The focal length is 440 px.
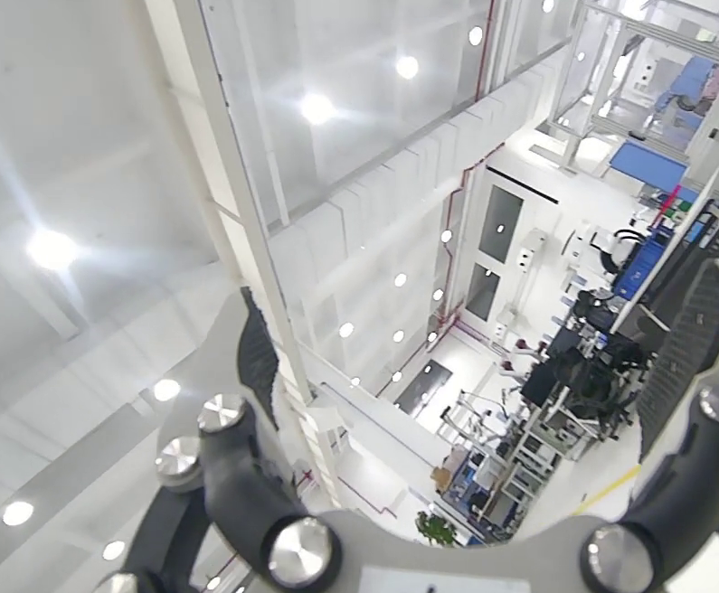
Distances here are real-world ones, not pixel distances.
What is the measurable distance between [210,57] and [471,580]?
9.599 feet

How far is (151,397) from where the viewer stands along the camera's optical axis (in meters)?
4.531

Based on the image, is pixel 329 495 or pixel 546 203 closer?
pixel 546 203

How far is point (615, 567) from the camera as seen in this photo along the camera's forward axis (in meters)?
0.058

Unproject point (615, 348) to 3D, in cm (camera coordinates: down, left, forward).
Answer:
(54.9, -265.5, 412.3)

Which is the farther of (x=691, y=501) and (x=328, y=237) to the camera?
(x=328, y=237)

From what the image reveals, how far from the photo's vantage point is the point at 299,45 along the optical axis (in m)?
3.376

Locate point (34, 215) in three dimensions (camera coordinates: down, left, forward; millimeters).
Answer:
(-509, 2002, 2950)

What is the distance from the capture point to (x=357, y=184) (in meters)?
4.387

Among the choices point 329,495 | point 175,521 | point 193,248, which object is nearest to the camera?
point 175,521

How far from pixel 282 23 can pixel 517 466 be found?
17.984 ft

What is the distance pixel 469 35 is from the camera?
15.065ft

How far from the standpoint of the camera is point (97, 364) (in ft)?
11.871

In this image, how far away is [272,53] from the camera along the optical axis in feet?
10.739

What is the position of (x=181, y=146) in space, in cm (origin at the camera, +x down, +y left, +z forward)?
(-104.8, 121.6, 316.0)

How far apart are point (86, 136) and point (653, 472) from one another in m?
3.552

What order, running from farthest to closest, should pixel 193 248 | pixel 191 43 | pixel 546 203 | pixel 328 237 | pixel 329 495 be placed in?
pixel 329 495 > pixel 546 203 > pixel 328 237 > pixel 193 248 > pixel 191 43

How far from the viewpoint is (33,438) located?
3.543 metres

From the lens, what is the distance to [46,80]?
2.628 meters

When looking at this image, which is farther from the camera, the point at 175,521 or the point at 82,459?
the point at 82,459

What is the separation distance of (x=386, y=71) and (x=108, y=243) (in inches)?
112.01

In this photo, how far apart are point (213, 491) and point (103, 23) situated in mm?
3389

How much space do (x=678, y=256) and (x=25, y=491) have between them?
5283mm
